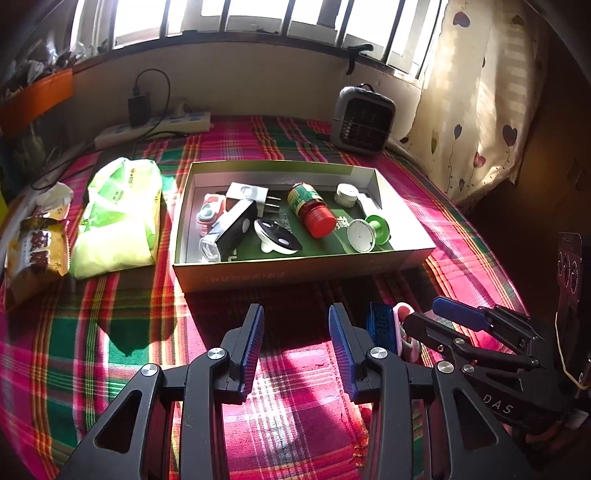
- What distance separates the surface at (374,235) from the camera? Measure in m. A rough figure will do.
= 0.20
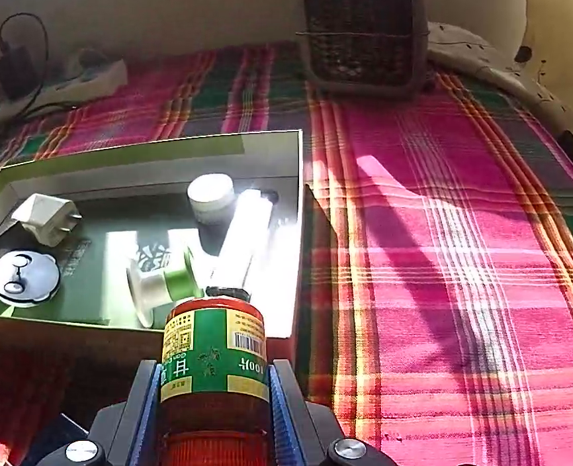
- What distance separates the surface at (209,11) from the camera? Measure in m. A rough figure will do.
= 0.49
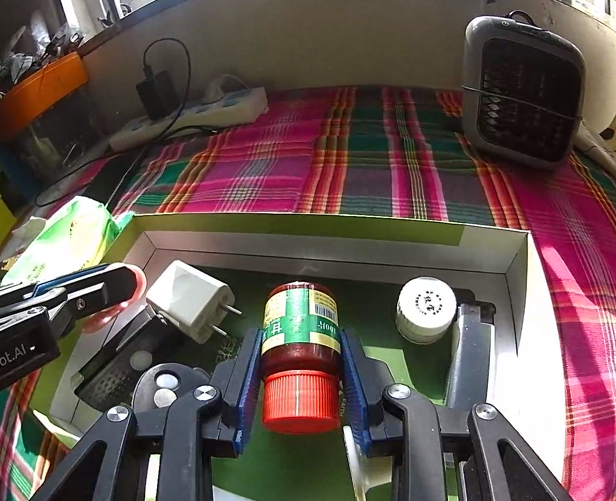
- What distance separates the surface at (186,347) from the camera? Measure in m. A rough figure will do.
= 0.14
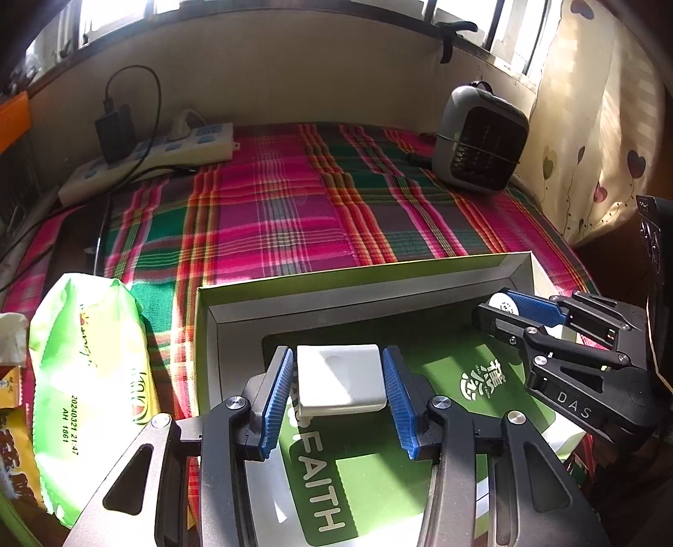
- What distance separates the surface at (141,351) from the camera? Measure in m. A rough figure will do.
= 0.10
